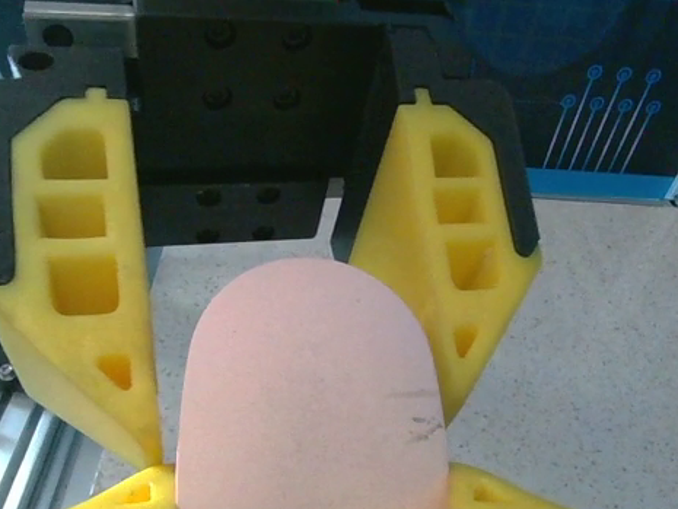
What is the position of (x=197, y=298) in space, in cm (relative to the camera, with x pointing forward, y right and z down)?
(54.2, -13.6, 4.2)

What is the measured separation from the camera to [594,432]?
1.542ft

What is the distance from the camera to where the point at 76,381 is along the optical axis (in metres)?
0.085

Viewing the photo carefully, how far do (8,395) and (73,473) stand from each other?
0.094 meters

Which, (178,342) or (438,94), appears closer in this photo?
(438,94)

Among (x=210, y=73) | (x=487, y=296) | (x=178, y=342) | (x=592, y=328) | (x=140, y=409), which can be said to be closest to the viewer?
(x=140, y=409)

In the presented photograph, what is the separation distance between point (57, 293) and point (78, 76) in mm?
42

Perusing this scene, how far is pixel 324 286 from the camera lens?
92 mm

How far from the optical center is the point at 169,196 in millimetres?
147

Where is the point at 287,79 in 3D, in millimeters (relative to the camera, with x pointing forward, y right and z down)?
(134, -12, -40)

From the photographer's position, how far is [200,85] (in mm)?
129

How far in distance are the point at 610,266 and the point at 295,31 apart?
607 mm

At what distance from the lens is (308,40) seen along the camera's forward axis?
12.8 cm

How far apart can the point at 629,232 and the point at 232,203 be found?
66.1cm

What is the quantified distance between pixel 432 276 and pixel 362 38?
0.059m

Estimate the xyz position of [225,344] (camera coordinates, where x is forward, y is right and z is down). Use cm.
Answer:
(8.4, -1.7, 1.4)

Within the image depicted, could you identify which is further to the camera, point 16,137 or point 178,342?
point 178,342

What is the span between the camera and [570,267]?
636 millimetres

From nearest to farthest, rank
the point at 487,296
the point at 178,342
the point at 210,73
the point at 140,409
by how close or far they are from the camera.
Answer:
the point at 140,409 < the point at 487,296 < the point at 210,73 < the point at 178,342

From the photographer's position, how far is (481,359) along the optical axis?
10.4cm

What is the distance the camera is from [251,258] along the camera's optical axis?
594mm

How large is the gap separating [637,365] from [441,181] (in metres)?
0.503

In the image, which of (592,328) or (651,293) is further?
(651,293)
